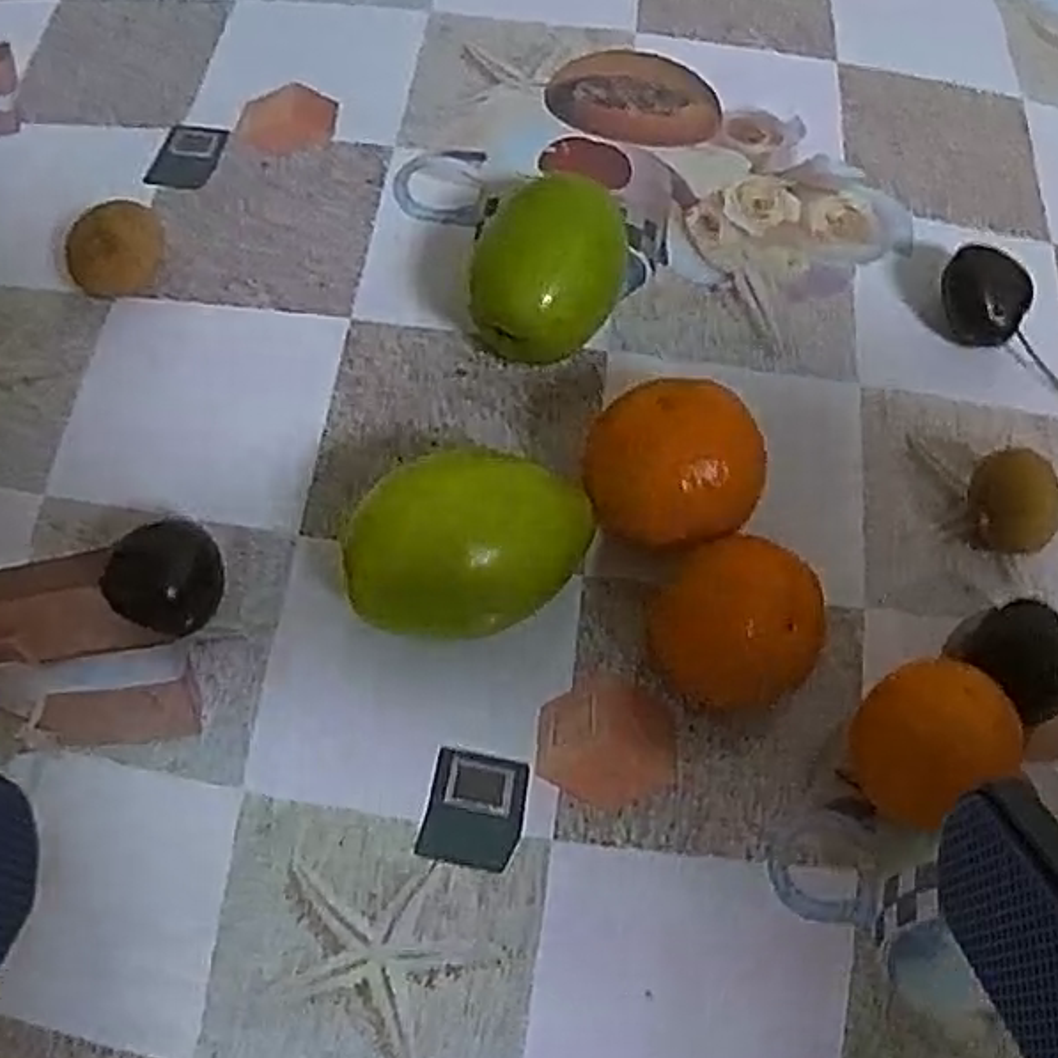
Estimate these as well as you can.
Can the hand, opened 2 cm, get around the green mango at <463, 537>?
nope
What's the depth of the green mango at <463, 537> in this frame?
around 21.9 cm
